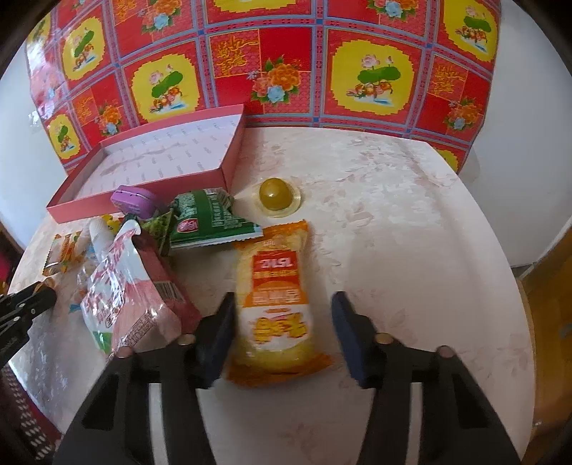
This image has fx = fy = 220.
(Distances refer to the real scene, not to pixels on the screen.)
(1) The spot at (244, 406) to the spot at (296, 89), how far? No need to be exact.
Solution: 33 cm
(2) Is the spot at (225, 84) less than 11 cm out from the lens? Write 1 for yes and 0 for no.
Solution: 0
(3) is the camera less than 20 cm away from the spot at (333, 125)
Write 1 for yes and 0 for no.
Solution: 0
